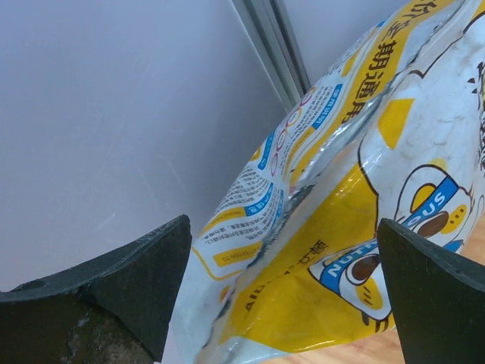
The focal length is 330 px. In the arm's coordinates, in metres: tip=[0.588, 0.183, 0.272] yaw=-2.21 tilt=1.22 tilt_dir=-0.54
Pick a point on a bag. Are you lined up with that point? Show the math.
Bag: at (391, 145)
Going straight down, the gripper lands at: (285, 224)
Offset right in the picture ≈ 0.050 m
Offset up in the picture ≈ 0.033 m
Picture right, in the arm's axes = (cos(yaw), sin(yaw)) = (cos(-2.21), sin(-2.21)) = (-0.597, -0.803)
Picture up, in the arm's axes = (-sin(yaw), cos(yaw)) = (0.803, -0.597)
Move = offset right × picture right + offset up × picture up = 0.050 × (-0.597, -0.803) + 0.033 × (0.803, -0.597) = (-0.003, -0.060) m
Target = tip + move = (0.588, 0.183) + (-0.003, -0.060) = (0.585, 0.123) m
Distance to move = √((-0.003)² + (-0.060)²) = 0.060 m
Lined up (within 0.02 m)? 0.060 ≥ 0.02, so no
